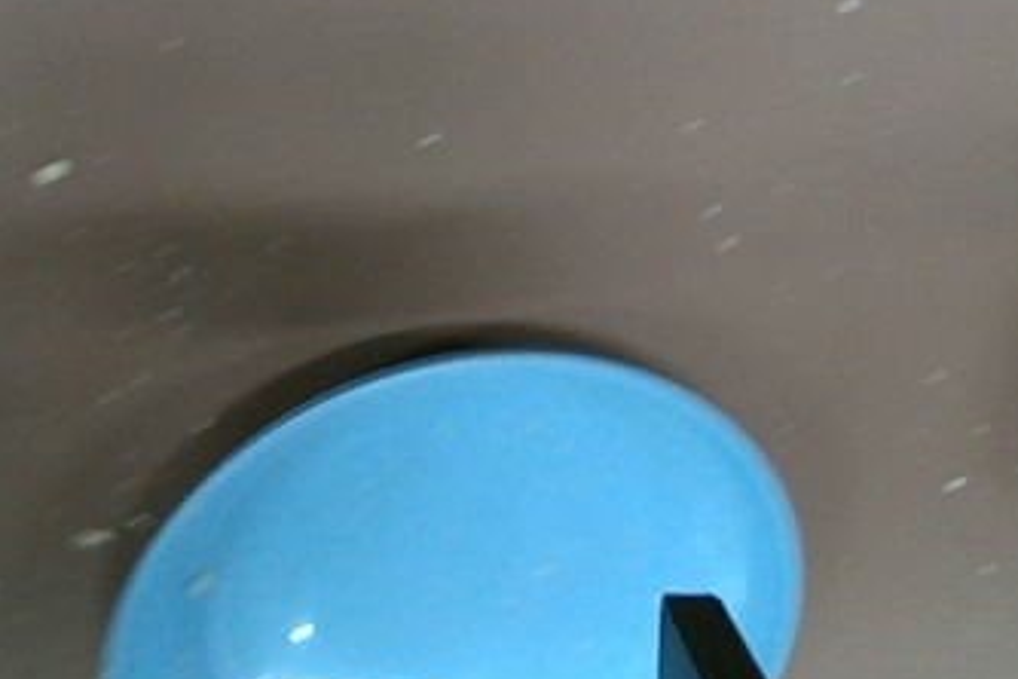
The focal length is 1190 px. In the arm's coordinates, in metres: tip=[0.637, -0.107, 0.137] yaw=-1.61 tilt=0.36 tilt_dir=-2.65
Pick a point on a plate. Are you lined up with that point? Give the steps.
Plate: pixel (383, 656)
Going straight down, the gripper lands at: (237, 198)
Gap right in the picture: about 0.034 m
Gap up in the picture: about -0.150 m
Picture right, in the arm's axes = (cos(yaw), sin(yaw)) = (cos(-1.61), sin(-1.61)) = (-0.039, -0.999)
Picture up, in the arm's axes = (-sin(yaw), cos(yaw)) = (0.999, -0.039)
Move = gap right * picture right + gap up * picture up = 0.034 * (-0.039, -0.999) + (-0.150) * (0.999, -0.039) = (-0.151, -0.028) m
New position = tip + move = (0.637, -0.107) + (-0.151, -0.028) = (0.486, -0.135) m
Length of the move = sqrt((-0.151)^2 + (-0.028)^2) = 0.154 m
Lined up (within 0.02 m)? 0.154 >= 0.02, so no
